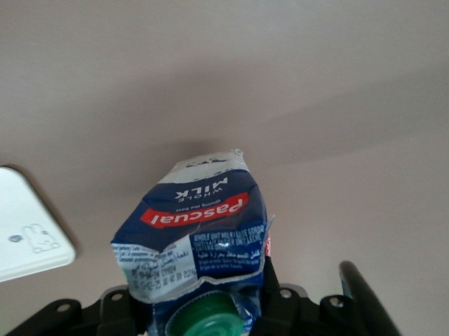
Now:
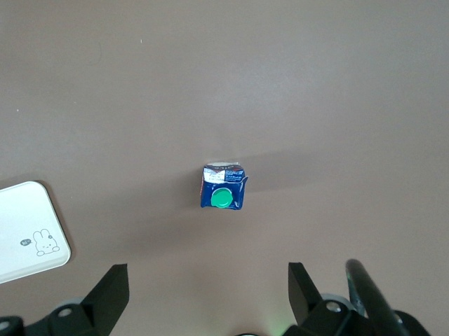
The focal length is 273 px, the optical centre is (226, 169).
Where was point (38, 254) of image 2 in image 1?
[35, 251]
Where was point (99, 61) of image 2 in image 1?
out of view
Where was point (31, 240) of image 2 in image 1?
[22, 236]
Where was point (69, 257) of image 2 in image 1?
[74, 254]
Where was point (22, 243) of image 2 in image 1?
[11, 239]
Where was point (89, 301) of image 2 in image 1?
on the gripper
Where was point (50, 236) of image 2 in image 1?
[44, 232]
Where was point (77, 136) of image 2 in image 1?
[47, 99]
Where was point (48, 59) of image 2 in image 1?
out of view
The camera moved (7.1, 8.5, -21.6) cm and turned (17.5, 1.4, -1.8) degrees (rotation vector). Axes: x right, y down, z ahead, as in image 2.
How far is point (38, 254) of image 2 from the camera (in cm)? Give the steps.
In image 1: (35, 251)
Lens distortion: small
Without the rotation = (35, 251) rotated by (-17.5, -1.4, 1.8) degrees = (-11, 350)
Disparity in y = 350 - 254 = 96 px
Pixels from centre = 350 - 169 = 181 px
Depth = (focal length * move down - pixels from centre * move ahead) / disparity = (273 * 8.5 - 181 * (-21.6)) / 96 = (2320.5 - (-3909.6)) / 96 = 6230.1 / 96 = 64.9 cm
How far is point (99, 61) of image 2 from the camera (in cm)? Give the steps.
In image 1: out of view, so can't triangulate
Estimated depth ~ 59.3 cm
